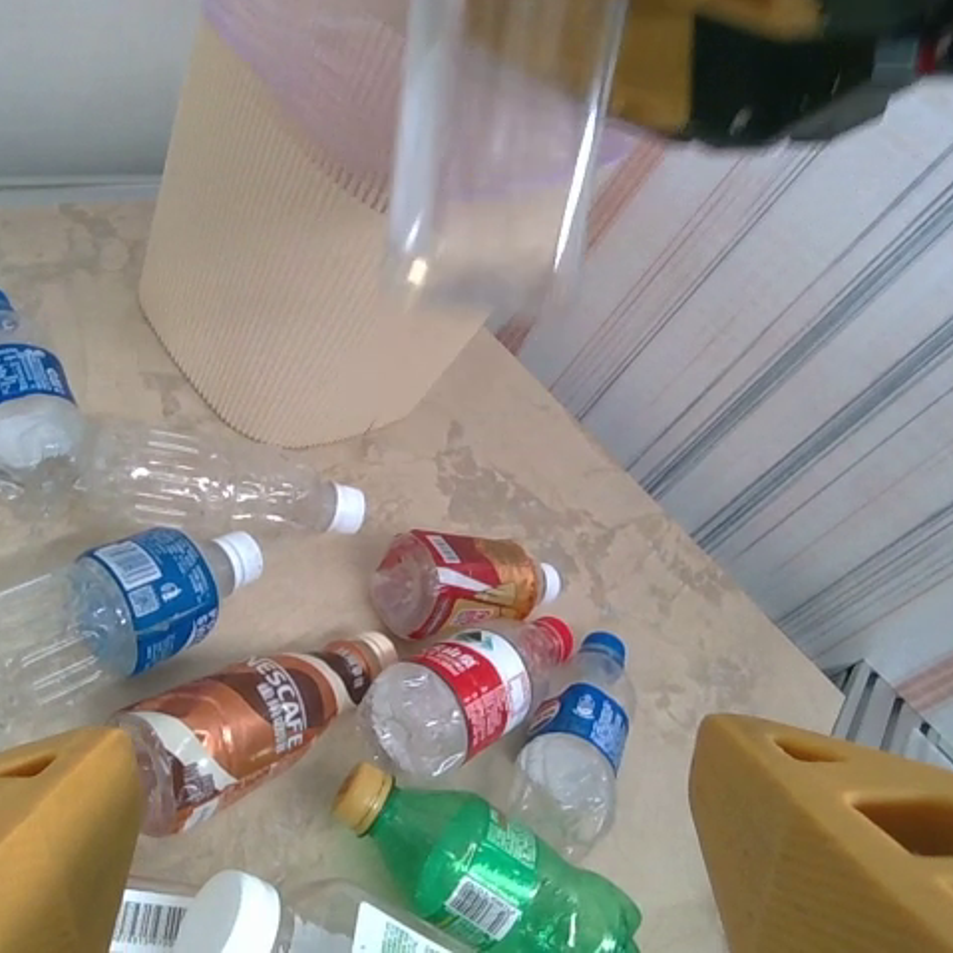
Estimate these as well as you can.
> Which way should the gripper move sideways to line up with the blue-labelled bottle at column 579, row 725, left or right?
right
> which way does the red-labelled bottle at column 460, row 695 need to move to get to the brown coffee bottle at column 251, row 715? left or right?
left
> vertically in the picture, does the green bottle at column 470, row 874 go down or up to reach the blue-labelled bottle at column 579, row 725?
up
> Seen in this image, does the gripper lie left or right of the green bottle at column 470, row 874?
left
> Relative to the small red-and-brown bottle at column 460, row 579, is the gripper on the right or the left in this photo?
left
